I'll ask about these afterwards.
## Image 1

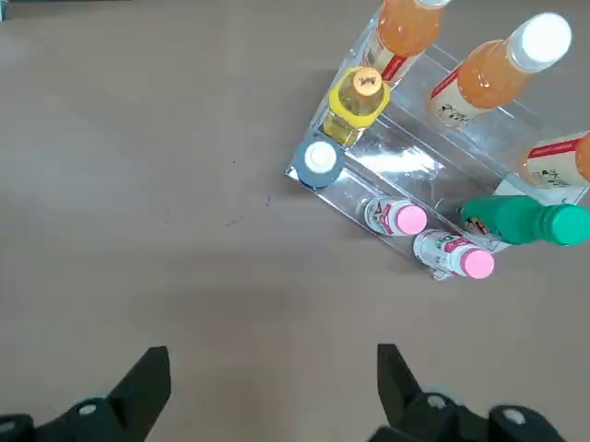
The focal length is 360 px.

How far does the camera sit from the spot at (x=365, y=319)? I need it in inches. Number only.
26.9
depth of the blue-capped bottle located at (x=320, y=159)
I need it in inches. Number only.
17.6
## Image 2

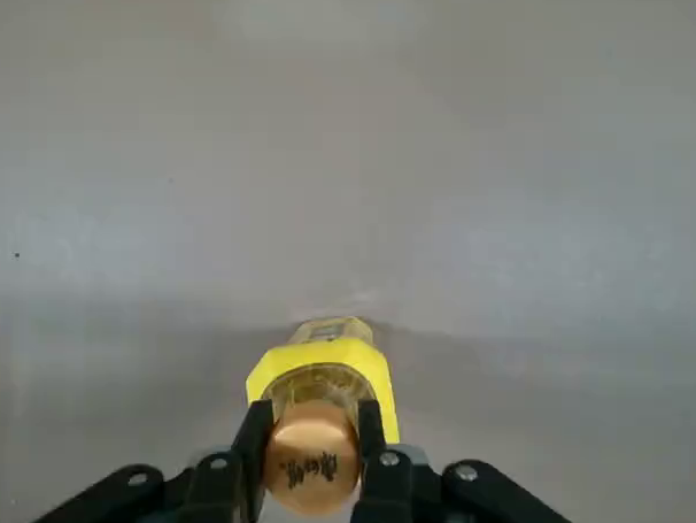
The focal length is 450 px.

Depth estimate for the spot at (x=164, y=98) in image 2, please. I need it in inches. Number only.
14.1
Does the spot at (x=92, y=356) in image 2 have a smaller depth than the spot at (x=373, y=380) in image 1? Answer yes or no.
yes
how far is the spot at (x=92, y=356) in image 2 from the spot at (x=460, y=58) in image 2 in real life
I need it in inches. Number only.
14.9
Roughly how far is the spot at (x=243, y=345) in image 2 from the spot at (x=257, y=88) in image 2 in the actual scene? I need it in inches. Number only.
8.1
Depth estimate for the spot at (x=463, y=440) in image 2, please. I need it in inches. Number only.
13.4
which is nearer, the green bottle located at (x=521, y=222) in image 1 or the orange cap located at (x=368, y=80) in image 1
orange cap
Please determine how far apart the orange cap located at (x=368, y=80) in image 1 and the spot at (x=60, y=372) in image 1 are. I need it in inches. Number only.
30.8
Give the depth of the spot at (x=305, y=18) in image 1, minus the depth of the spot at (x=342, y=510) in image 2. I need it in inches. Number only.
12.6
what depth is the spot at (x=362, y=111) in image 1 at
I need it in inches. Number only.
15.3
